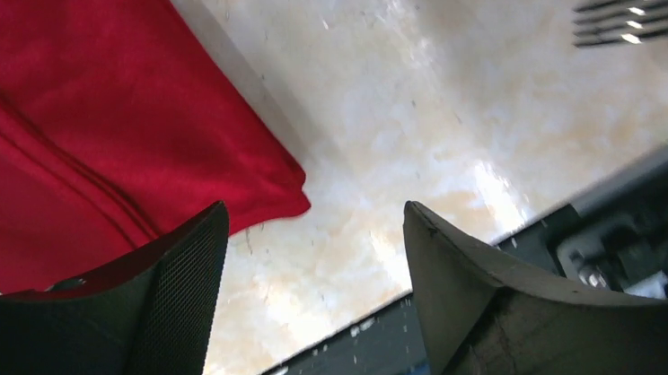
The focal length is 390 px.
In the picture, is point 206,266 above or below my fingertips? Below
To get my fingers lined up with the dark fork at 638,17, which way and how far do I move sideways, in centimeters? Right by 14.7 cm
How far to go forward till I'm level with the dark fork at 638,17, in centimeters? Approximately 8.2 cm
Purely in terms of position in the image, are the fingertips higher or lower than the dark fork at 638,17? Lower
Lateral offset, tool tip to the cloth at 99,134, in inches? Left by 3.7 in
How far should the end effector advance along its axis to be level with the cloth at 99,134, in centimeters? Approximately 3.7 cm
